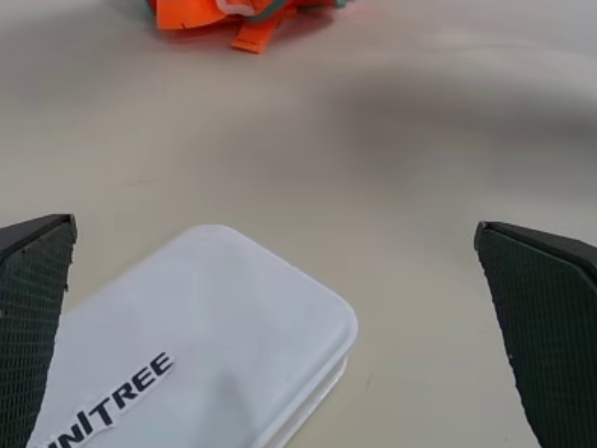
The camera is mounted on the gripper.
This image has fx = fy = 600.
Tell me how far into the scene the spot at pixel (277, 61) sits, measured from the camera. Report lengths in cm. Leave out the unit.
42.7
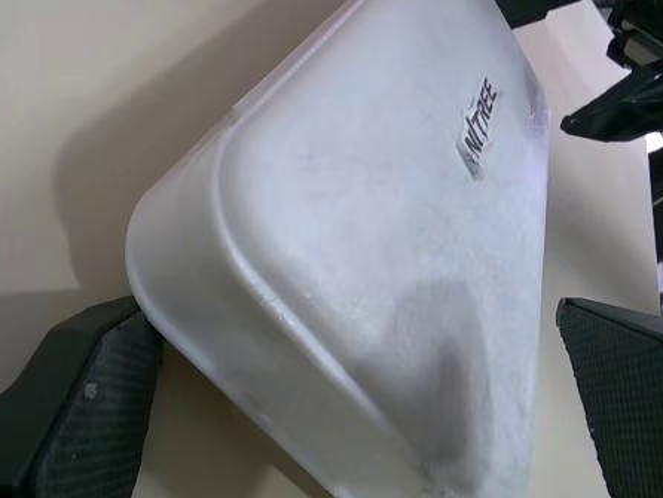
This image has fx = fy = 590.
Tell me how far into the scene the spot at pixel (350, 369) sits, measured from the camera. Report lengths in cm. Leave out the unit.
8.0
